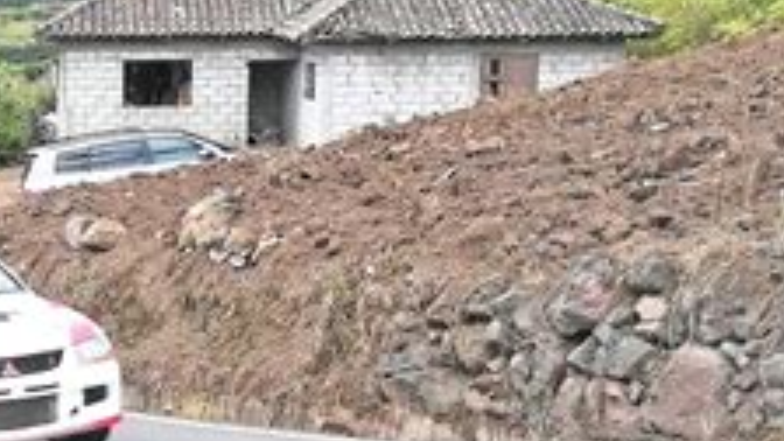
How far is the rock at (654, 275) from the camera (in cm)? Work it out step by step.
Edges: (624, 275), (678, 275)
Physical size ≈ 34.2 cm
Size in pixels = 678 - 624 = 54 px
Focal length ≈ 1930 px
Depth = focal length * physical size / size in pixels = 1930 * 34.2 / 54 = 1222.3 cm
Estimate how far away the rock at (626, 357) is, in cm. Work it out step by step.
Edges: (642, 338), (611, 379)
Physical size ≈ 31.8 cm
Size in pixels = sqrt((642 - 611)^2 + (379 - 338)^2) = 51 px
Depth = focal length * physical size / size in pixels = 1930 * 31.8 / 51 = 1203.4 cm
